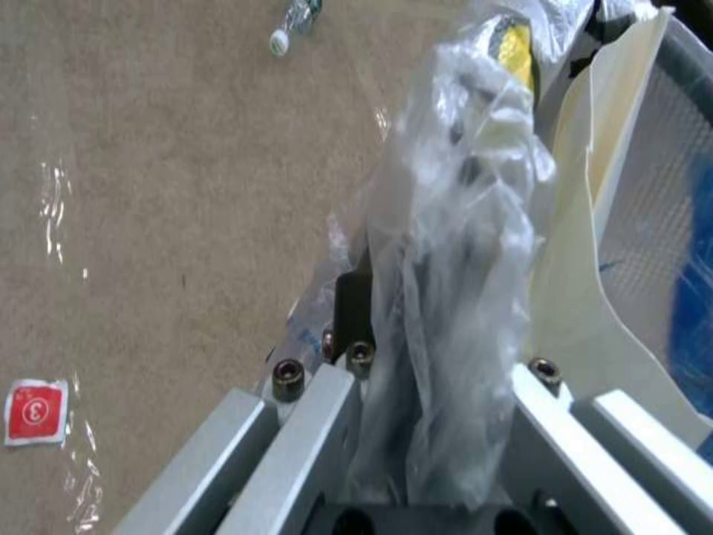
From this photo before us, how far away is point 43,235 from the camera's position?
43.3 cm

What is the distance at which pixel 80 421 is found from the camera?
38.6cm

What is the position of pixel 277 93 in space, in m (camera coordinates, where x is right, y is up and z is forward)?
(-0.146, 0.235, 0.662)

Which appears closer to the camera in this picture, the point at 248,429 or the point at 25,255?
the point at 248,429

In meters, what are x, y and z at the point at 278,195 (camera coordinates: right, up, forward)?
(-0.127, 0.085, 0.586)

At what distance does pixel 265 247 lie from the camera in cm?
54.4

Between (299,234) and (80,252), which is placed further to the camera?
(299,234)

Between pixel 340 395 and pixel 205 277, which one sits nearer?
pixel 340 395

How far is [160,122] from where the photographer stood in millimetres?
548

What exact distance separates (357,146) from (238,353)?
37.2 cm

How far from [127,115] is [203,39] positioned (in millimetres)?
185

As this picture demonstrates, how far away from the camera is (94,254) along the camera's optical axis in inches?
17.61

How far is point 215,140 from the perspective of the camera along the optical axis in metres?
0.575

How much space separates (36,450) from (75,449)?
32mm

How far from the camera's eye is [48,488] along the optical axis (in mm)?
358

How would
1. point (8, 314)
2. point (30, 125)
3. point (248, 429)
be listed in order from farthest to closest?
point (30, 125) > point (8, 314) > point (248, 429)

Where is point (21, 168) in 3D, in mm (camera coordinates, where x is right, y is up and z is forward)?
(-420, 90, 449)

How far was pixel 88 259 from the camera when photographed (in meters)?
0.443

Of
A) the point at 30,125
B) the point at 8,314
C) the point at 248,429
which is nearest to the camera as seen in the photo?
the point at 248,429

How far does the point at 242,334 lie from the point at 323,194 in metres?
0.232

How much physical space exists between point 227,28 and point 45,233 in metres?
0.405

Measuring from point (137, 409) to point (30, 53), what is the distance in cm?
41.4

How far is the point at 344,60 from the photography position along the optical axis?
2.529 feet
